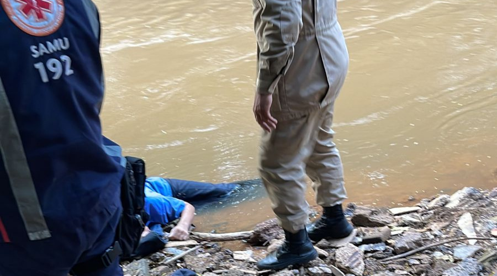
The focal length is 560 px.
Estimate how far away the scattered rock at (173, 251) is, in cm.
343.4
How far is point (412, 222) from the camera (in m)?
3.526
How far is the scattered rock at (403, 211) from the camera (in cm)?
383.4
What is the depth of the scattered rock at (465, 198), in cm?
383.8
